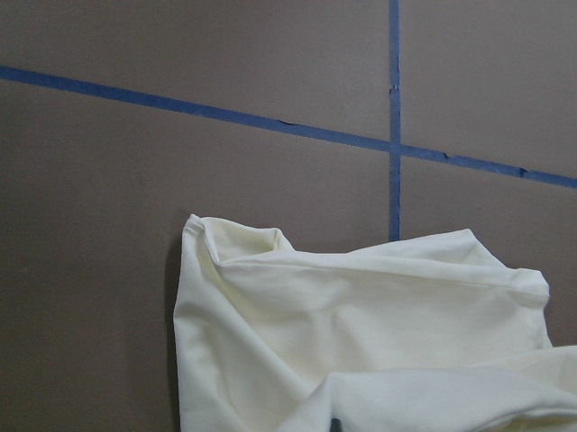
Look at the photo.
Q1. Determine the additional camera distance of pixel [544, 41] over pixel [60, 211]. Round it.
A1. about 16 cm

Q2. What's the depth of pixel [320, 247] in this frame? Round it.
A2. about 32 cm

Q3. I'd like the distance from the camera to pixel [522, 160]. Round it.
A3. about 39 cm

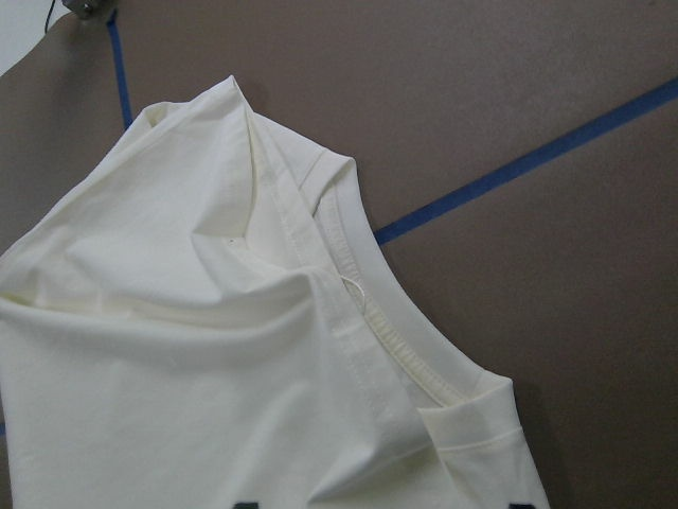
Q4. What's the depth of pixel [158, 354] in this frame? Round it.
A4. about 34 cm

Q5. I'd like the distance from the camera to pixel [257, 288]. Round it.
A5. about 30 cm

